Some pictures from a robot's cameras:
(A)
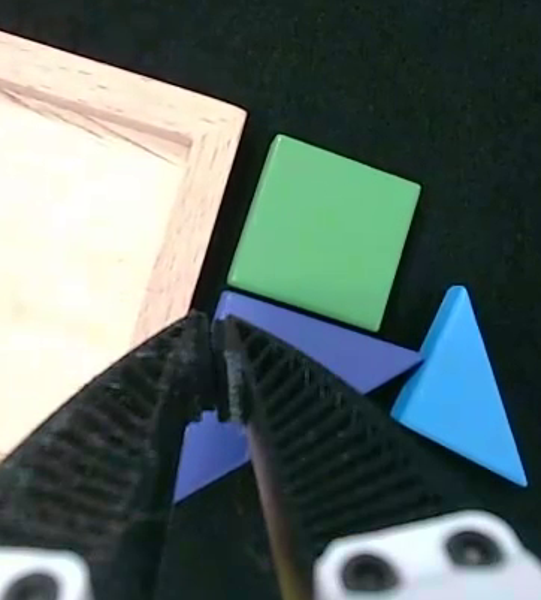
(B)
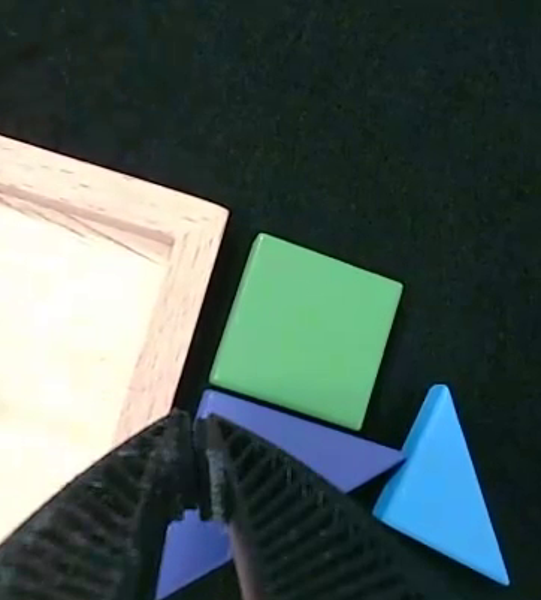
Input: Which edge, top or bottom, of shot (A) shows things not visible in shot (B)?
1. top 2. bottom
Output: 2
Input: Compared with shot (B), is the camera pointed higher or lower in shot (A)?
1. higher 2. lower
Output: 2
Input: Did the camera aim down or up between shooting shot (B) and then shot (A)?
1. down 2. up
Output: 1
